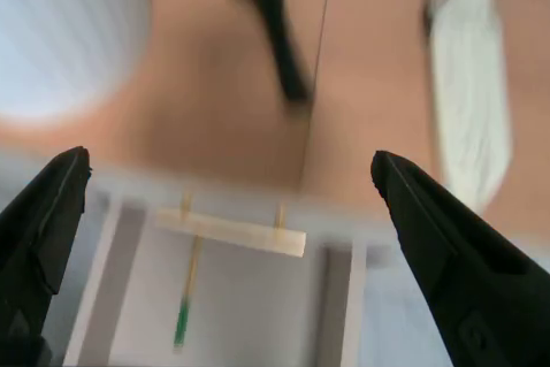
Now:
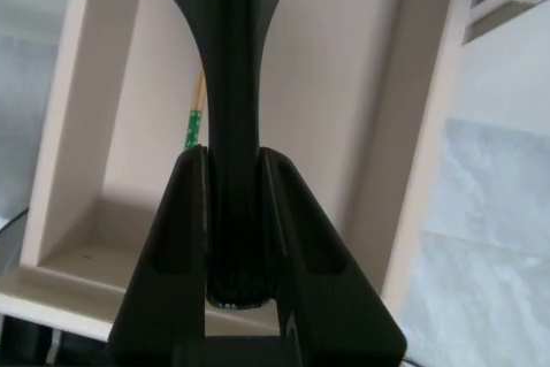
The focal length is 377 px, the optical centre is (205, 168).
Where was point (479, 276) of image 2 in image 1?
out of view
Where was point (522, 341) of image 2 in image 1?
out of view
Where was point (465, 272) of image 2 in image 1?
out of view
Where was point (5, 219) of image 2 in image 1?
out of view
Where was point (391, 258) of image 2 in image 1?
out of view
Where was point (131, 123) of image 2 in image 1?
[133, 315]
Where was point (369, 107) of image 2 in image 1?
[320, 306]
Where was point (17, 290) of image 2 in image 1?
out of view
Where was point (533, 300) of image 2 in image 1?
out of view
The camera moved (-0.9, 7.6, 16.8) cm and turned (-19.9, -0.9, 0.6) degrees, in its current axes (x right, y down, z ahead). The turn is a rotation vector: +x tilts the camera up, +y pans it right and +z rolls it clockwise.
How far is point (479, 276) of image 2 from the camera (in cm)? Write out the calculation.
Match in image 1: out of view, so can't triangulate
Estimated depth ≈ 78.5 cm
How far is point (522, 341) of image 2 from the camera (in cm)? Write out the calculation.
Match in image 1: out of view, so can't triangulate
Estimated depth ≈ 78.6 cm
